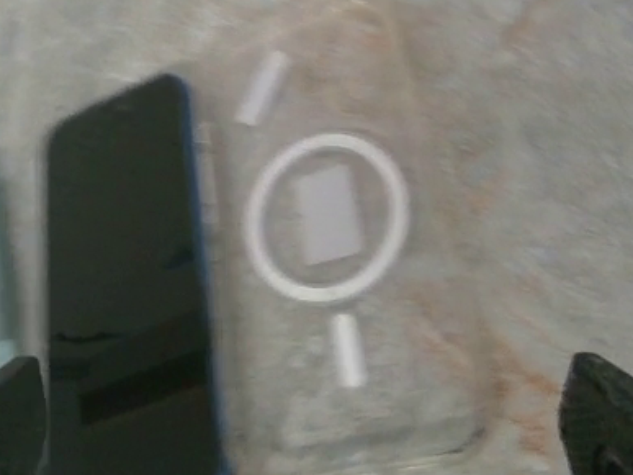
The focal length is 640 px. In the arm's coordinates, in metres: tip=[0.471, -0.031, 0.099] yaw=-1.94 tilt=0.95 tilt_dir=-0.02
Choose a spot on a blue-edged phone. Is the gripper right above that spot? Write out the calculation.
Blue-edged phone: pixel (131, 295)
Spot straight below the gripper: (452, 410)
Gap right in the picture ≈ -0.104 m
Gap up in the picture ≈ 0.038 m
Picture right, in the arm's axes = (cos(yaw), sin(yaw)) = (cos(-1.94), sin(-1.94)) = (-0.361, -0.933)
Picture up, in the arm's axes = (-sin(yaw), cos(yaw)) = (0.933, -0.361)
Move = gap right × picture right + gap up × picture up = -0.104 × (-0.361, -0.933) + 0.038 × (0.933, -0.361) = (0.073, 0.083) m
Target = tip + move = (0.471, -0.031) + (0.073, 0.083) = (0.544, 0.052) m
Length of the move = √(0.073² + 0.083²) = 0.111 m
Lined up (within 0.02 m)? 0.111 ≥ 0.02, so no
